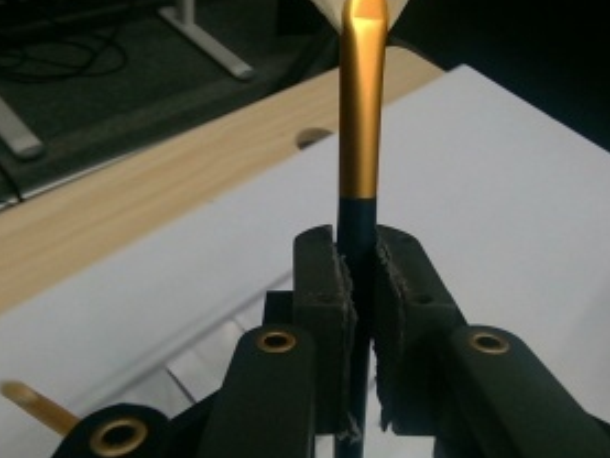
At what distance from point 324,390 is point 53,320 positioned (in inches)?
10.57

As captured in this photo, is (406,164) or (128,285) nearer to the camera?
(128,285)

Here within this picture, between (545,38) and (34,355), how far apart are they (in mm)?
639

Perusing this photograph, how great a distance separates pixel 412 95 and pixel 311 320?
495mm

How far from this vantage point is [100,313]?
0.303 m

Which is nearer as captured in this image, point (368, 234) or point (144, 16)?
point (368, 234)

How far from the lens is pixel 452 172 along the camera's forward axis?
45.7 cm

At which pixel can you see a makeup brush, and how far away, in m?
[357,137], 0.091 m

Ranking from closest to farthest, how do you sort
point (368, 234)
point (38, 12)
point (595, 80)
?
point (368, 234) → point (595, 80) → point (38, 12)

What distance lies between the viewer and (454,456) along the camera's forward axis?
0.221ft

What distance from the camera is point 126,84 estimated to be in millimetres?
1515

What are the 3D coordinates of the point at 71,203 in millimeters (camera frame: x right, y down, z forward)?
(-185, -20, 382)

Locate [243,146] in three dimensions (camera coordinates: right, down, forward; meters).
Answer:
(-0.059, -0.079, 0.460)

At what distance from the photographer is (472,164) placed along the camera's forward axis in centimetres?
47.1

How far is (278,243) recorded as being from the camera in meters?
0.366

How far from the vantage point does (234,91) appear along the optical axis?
5.227 ft

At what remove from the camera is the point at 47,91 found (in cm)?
142.8
